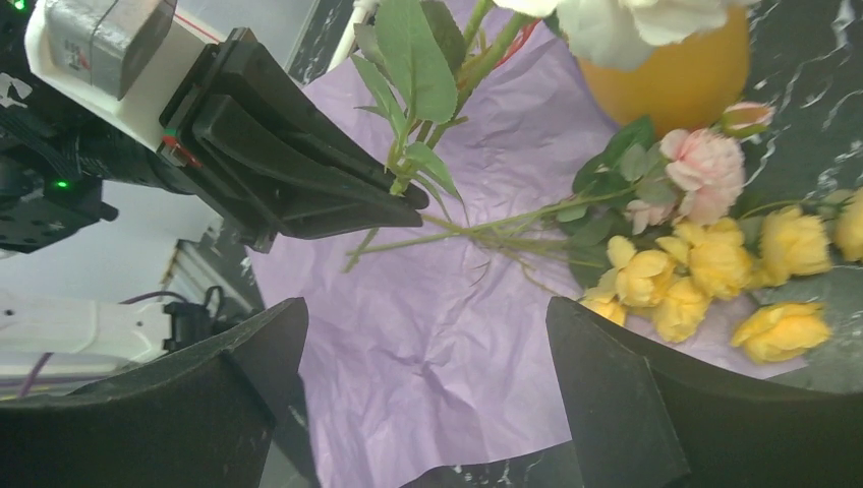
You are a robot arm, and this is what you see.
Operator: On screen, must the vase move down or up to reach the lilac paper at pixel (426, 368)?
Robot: down
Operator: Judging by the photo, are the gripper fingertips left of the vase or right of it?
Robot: left
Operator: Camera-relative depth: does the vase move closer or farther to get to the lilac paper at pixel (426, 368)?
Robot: farther
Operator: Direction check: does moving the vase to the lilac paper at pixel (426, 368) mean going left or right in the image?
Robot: left
